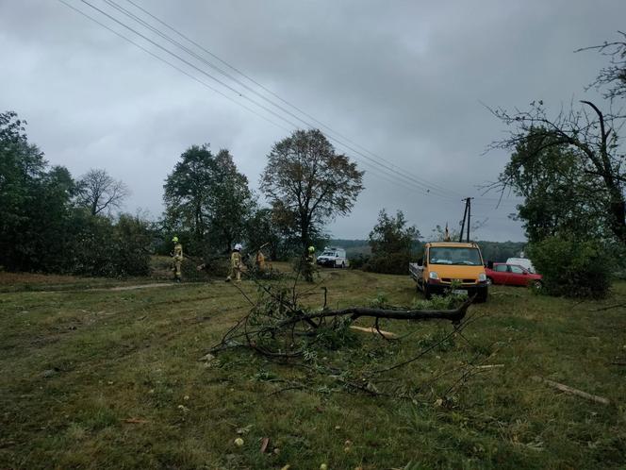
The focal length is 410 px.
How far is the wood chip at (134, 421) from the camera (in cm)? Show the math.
Edges: (124, 420), (147, 422)
Actual size ≈ 21.3 cm
Size in pixels = √((147 − 124)² + (422 − 420)²) = 23 px
Distance from the camera = focal length × actual size / size in pixels = 410 × 21.3 / 23 = 379.7 cm
